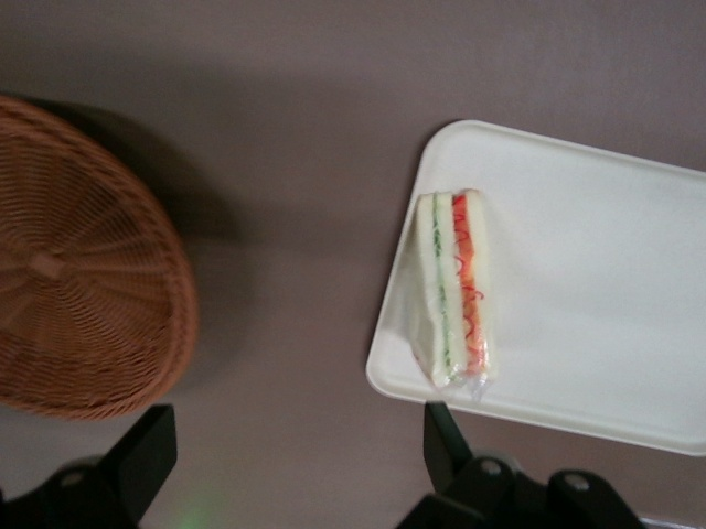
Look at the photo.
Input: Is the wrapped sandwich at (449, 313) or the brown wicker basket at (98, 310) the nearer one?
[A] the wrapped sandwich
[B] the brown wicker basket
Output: A
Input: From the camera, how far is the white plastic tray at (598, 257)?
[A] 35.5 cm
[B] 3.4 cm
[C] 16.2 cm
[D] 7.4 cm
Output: A
